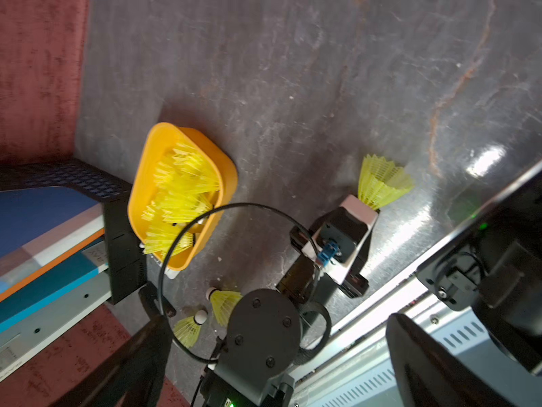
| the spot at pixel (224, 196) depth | 35.6 cm |
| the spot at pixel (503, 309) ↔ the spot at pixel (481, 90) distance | 20.8 cm |
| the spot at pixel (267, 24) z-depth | 31.5 cm |
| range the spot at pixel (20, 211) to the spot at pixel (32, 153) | 20.0 cm |
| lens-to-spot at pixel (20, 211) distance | 45.7 cm |
